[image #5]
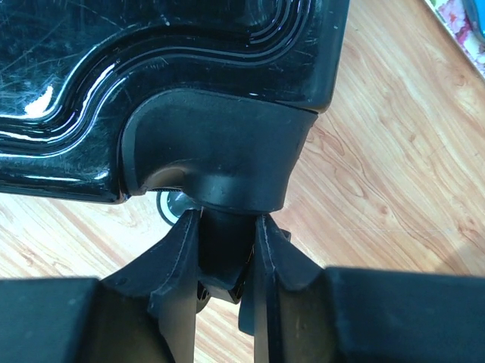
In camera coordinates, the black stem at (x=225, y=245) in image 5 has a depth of 123 millimetres.
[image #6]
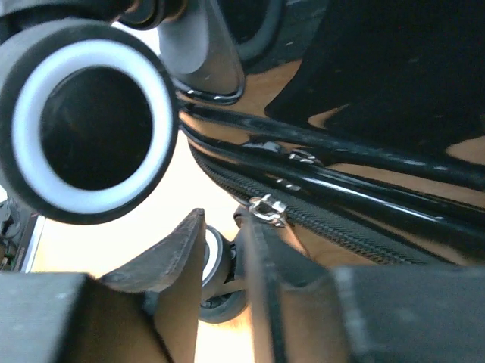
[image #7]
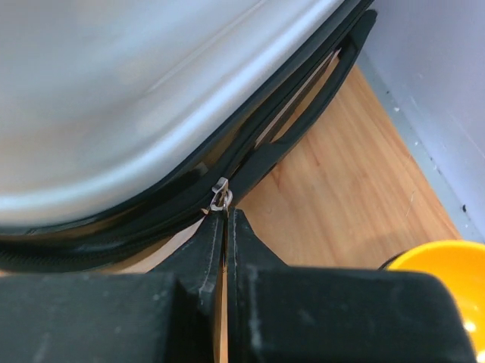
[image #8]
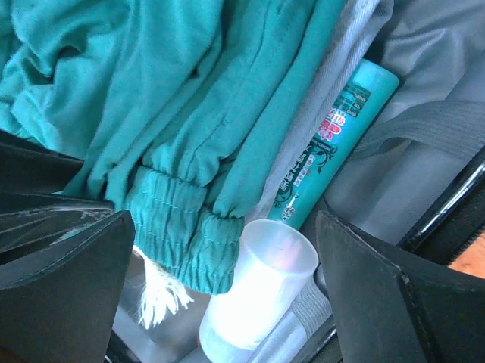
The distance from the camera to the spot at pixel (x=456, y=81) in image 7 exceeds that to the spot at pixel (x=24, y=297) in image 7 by 264 millimetres.
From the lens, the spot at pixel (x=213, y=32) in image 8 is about 170 millimetres away.
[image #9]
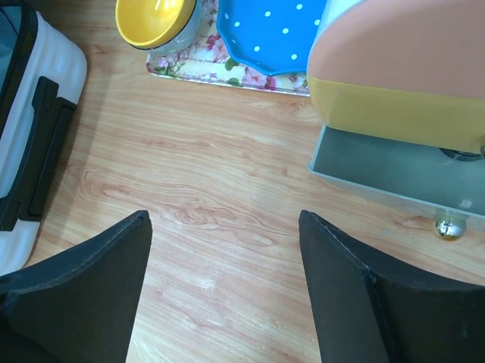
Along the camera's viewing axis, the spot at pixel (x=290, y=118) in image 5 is 115 millimetres out.
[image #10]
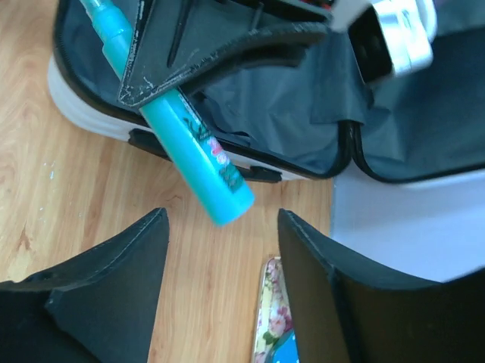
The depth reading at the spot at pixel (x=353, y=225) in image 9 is 334 millimetres.
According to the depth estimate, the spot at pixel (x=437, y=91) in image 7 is 316 millimetres from the camera.
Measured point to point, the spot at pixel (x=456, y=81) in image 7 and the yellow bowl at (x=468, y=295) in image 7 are 192 millimetres apart.
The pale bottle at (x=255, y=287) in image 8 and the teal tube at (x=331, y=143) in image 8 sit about 95 millimetres from each other.
